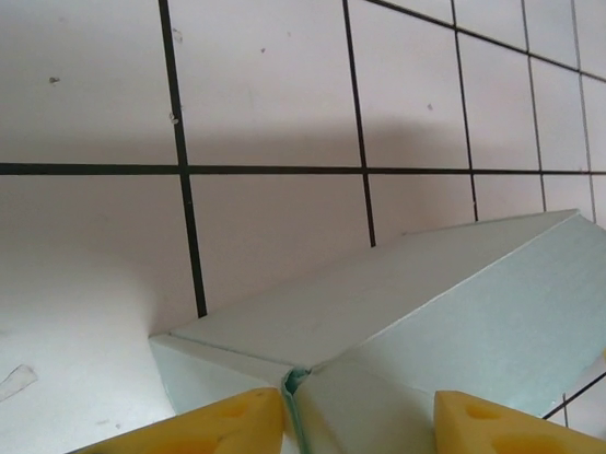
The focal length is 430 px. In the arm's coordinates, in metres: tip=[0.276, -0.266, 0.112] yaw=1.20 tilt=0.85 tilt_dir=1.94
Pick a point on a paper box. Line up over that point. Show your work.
Paper box: at (348, 323)
Going straight down, the gripper lands at: (354, 411)
Gap right in the picture ≈ 0.013 m
Gap up in the picture ≈ 0.017 m
Picture right, in the arm's axes = (cos(yaw), sin(yaw)) = (cos(1.20), sin(1.20)) = (0.362, 0.932)
Picture up, in the arm's axes = (-sin(yaw), cos(yaw)) = (-0.932, 0.362)
Move = gap right × picture right + gap up × picture up = 0.013 × (0.362, 0.932) + 0.017 × (-0.932, 0.362) = (-0.011, 0.018) m
Target = tip + move = (0.276, -0.266) + (-0.011, 0.018) = (0.265, -0.248) m
Length of the move = √((-0.011)² + 0.018²) = 0.021 m
Lined up before moving (within 0.02 m)? 0.021 ≥ 0.02, so no
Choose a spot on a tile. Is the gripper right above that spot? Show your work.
Tile: at (409, 86)
Going straight down, the gripper lands at: (354, 411)
Gap right in the picture ≈ 0.132 m
Gap up in the picture ≈ 0.149 m
Picture right, in the arm's axes = (cos(yaw), sin(yaw)) = (cos(1.20), sin(1.20)) = (0.362, 0.932)
Picture up, in the arm's axes = (-sin(yaw), cos(yaw)) = (-0.932, 0.362)
Move = gap right × picture right + gap up × picture up = 0.132 × (0.362, 0.932) + 0.149 × (-0.932, 0.362) = (-0.091, 0.177) m
Target = tip + move = (0.276, -0.266) + (-0.091, 0.177) = (0.185, -0.089) m
Length of the move = √((-0.091)² + 0.177²) = 0.199 m
Lined up (within 0.02 m)? 0.199 ≥ 0.02, so no
